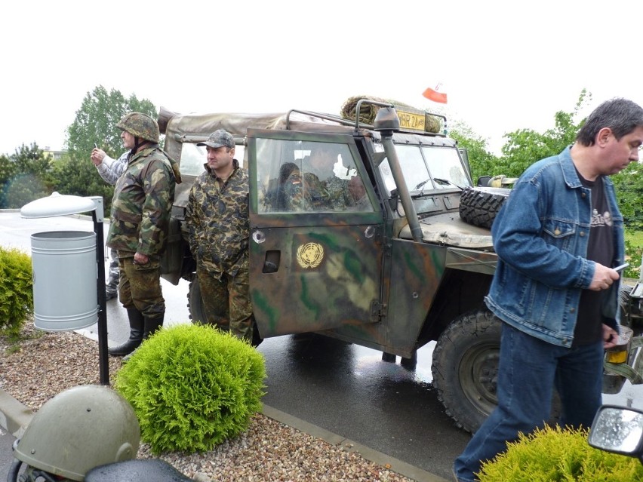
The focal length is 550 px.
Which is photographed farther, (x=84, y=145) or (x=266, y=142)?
(x=84, y=145)

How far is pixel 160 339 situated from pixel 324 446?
1141mm

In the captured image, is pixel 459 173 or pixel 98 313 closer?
pixel 98 313

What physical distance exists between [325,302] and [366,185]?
85 centimetres

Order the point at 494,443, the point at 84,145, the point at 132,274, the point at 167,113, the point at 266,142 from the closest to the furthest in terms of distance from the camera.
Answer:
the point at 494,443
the point at 266,142
the point at 132,274
the point at 167,113
the point at 84,145

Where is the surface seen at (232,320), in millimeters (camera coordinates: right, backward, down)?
(-652, -4062, 583)

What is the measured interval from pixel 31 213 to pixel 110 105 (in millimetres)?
58982

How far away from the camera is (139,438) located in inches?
92.0

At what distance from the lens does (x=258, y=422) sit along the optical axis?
3.48 meters

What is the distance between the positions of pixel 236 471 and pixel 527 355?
1.66m

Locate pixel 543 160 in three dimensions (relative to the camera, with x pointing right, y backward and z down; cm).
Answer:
(91, -227, -33)

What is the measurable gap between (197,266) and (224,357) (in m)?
1.22

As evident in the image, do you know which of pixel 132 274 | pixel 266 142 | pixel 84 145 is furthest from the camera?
pixel 84 145

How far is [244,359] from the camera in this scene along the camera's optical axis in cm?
326

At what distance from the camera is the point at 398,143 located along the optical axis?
4285 millimetres

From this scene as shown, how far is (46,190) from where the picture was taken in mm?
26984

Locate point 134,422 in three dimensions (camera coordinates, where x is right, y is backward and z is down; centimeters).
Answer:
(-77, -229, 75)

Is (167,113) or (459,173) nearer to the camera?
(459,173)

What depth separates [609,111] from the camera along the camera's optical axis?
2.07 metres

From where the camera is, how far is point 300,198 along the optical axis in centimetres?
370

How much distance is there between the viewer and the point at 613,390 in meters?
3.13

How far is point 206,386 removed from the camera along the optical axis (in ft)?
10.1

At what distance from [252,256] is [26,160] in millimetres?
28520
